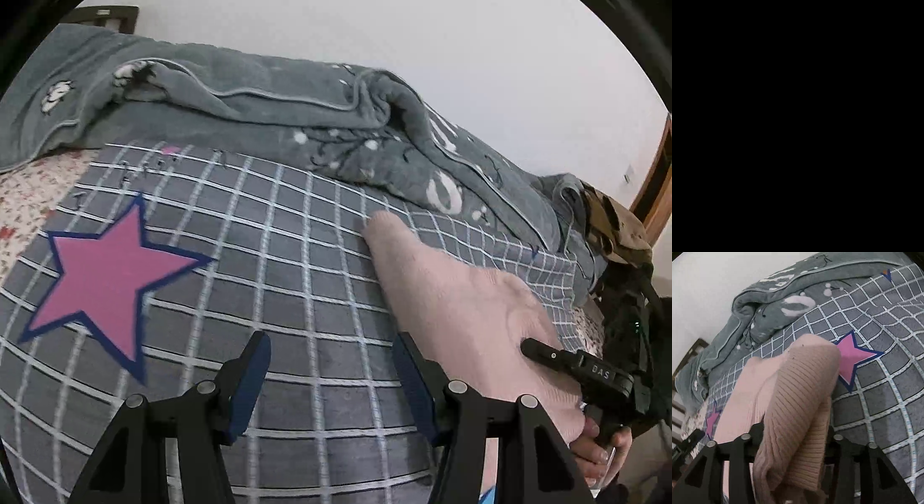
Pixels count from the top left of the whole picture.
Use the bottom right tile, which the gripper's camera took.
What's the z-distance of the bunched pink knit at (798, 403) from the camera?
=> 8.0 cm
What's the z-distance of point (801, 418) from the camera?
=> 7.8 cm
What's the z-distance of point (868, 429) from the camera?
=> 9.9 cm
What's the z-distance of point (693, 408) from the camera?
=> 56.7 cm
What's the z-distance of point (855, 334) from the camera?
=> 19.2 cm
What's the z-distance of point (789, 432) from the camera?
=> 7.2 cm
